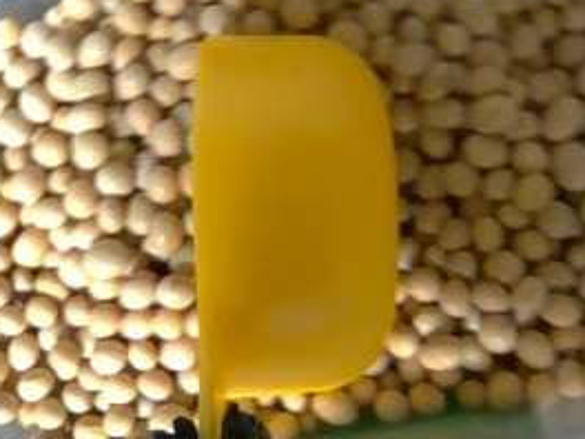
(1) need width of the yellow scoop at (x=295, y=160)
Report lengths in m. A rough figure will do. Reply in plain English.
Solution: Approximately 0.03 m.
(2) How long is it, the yellow scoop at (x=295, y=160)? Report lengths in m. A rough figure will do. Reply in plain English.
Solution: I'd guess 0.06 m.
